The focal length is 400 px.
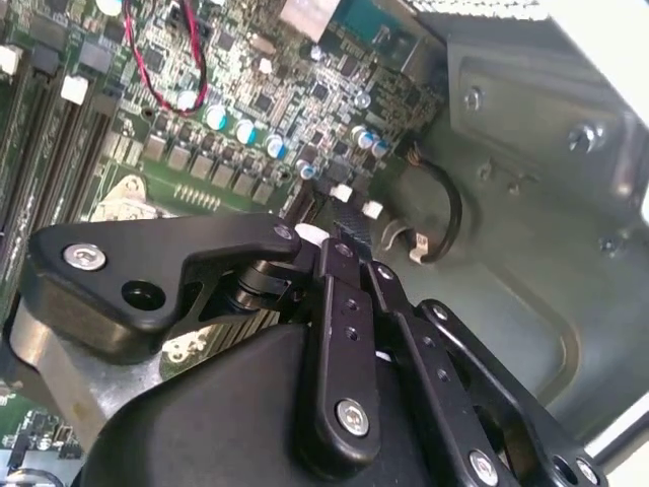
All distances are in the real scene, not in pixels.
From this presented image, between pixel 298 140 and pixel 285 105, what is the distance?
0.058 feet

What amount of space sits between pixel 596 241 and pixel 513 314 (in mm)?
37

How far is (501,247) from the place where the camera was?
15.5 centimetres

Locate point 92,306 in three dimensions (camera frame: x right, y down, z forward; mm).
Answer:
(-36, 10, 62)

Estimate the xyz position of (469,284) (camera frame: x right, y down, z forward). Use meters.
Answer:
(0.060, 0.017, 0.165)

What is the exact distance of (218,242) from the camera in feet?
0.306

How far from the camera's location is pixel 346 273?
0.392ft

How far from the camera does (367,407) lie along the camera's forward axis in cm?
6.8

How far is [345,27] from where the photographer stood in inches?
6.68

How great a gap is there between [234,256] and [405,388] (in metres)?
0.049

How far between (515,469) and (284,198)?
15.1cm

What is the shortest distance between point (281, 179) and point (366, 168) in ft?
0.149

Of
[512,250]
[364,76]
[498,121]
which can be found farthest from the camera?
[364,76]

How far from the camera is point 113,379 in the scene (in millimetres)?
65

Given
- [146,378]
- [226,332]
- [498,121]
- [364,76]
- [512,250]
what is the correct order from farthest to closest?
[226,332] → [364,76] → [512,250] → [498,121] → [146,378]

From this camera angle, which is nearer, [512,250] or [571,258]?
[571,258]

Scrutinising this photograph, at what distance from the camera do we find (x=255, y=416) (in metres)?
0.064

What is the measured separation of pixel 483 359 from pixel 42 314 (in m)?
0.101

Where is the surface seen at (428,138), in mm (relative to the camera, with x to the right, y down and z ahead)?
(54, -53, 205)

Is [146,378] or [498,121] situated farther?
[498,121]

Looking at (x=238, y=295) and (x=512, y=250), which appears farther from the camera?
(x=512, y=250)

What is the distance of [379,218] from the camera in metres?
0.220

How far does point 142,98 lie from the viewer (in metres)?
0.162
